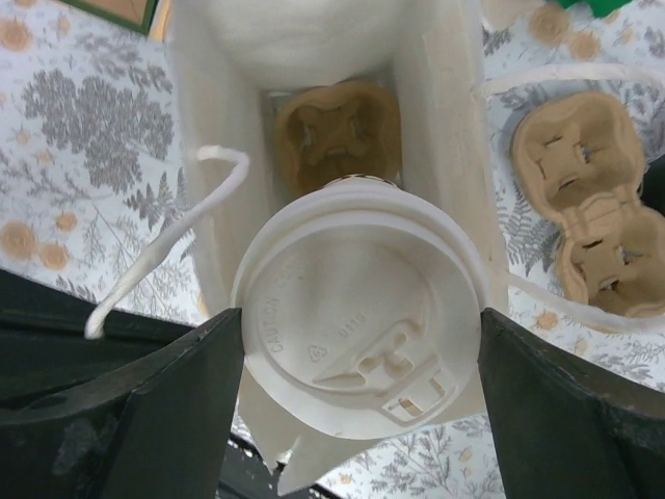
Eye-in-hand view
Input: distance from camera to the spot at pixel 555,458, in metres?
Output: 0.081 metres
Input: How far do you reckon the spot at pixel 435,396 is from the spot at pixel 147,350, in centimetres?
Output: 9.5 centimetres
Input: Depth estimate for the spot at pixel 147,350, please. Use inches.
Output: 5.9 inches
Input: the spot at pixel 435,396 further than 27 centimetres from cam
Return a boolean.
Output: False
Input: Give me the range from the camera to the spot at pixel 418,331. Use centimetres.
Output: 14.3 centimetres
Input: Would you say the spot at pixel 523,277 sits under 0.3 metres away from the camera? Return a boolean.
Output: False
